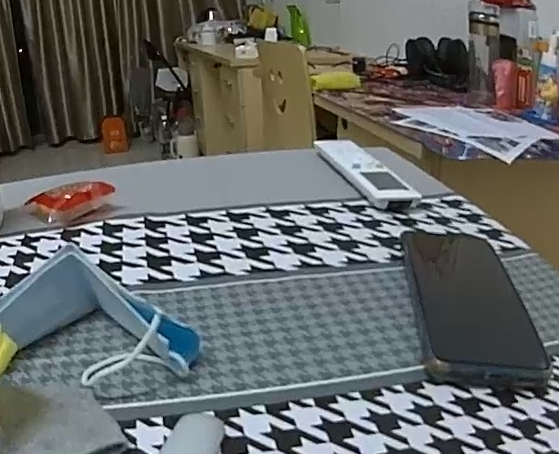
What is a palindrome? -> A palindrome is a word or phrase that reads the same forwards and backwards.
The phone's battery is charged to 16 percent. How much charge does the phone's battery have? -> 16 percent
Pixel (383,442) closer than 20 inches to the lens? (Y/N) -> Y.
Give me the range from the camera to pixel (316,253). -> I'd estimate 14.3 inches.
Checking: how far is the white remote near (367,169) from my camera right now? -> Depth: 19.2 inches.
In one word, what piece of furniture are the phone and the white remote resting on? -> Table
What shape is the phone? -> A rectangle with rounded corners
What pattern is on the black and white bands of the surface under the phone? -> The bands have a houndstooth pattern.
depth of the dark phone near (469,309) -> 11.0 inches, roughly.
